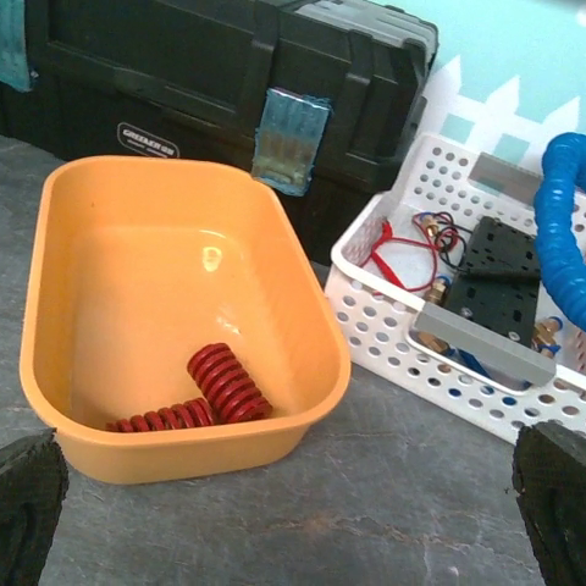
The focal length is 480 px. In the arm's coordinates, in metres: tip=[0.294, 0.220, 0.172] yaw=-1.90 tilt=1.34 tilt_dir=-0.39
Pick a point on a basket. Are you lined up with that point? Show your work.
Basket: at (571, 393)
Going straight down, the gripper lands: below the picture
Error right in the picture ≈ 0.194 m
Error up in the picture ≈ 0.117 m
Picture right, in the arm's axes = (cos(yaw), sin(yaw)) = (cos(-1.90), sin(-1.90)) = (-0.323, -0.946)
Picture up, in the arm's axes = (-sin(yaw), cos(yaw)) = (0.946, -0.323)
Move = error right · picture right + error up · picture up = 0.194 · (-0.323, -0.946) + 0.117 · (0.946, -0.323) = (0.048, -0.221) m
New position = tip + move = (0.294, 0.220) + (0.048, -0.221) = (0.342, -0.001) m
Length of the move = √(0.048² + (-0.221)²) = 0.226 m
Lined up (within 0.02 m)? 0.226 ≥ 0.02, so no
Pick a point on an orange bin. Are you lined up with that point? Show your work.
Orange bin: at (165, 259)
Going straight down, the gripper lands: below the picture
Error right in the picture ≈ -0.056 m
Error up in the picture ≈ 0.251 m
Picture right, in the arm's axes = (cos(yaw), sin(yaw)) = (cos(-1.90), sin(-1.90)) = (-0.323, -0.946)
Picture up, in the arm's axes = (-sin(yaw), cos(yaw)) = (0.946, -0.323)
Move = error right · picture right + error up · picture up = -0.056 · (-0.323, -0.946) + 0.251 · (0.946, -0.323) = (0.256, -0.028) m
New position = tip + move = (0.294, 0.220) + (0.256, -0.028) = (0.550, 0.192) m
Length of the move = √(0.256² + (-0.028)²) = 0.258 m
Lined up (within 0.02 m)? 0.258 ≥ 0.02, so no
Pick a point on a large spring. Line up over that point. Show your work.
Large spring: at (194, 414)
Going straight down, the gripper lands: below the picture
Error right in the picture ≈ -0.014 m
Error up in the picture ≈ 0.098 m
Picture right, in the arm's axes = (cos(yaw), sin(yaw)) = (cos(-1.90), sin(-1.90)) = (-0.323, -0.946)
Picture up, in the arm's axes = (-sin(yaw), cos(yaw)) = (0.946, -0.323)
Move = error right · picture right + error up · picture up = -0.014 · (-0.323, -0.946) + 0.098 · (0.946, -0.323) = (0.097, -0.018) m
New position = tip + move = (0.294, 0.220) + (0.097, -0.018) = (0.391, 0.202) m
Length of the move = √(0.097² + (-0.018)²) = 0.099 m
Lined up before moving (within 0.02 m)? 0.099 ≥ 0.02, so no
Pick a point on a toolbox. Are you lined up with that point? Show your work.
Toolbox: at (292, 92)
Going straight down, the gripper lands: below the picture
Error right in the picture ≈ 0.014 m
Error up in the picture ≈ 0.291 m
Picture right, in the arm's axes = (cos(yaw), sin(yaw)) = (cos(-1.90), sin(-1.90)) = (-0.323, -0.946)
Picture up, in the arm's axes = (-sin(yaw), cos(yaw)) = (0.946, -0.323)
Move = error right · picture right + error up · picture up = 0.014 · (-0.323, -0.946) + 0.291 · (0.946, -0.323) = (0.271, -0.107) m
New position = tip + move = (0.294, 0.220) + (0.271, -0.107) = (0.565, 0.113) m
Length of the move = √(0.271² + (-0.107)²) = 0.291 m
Lined up (within 0.02 m)? 0.291 ≥ 0.02, so no
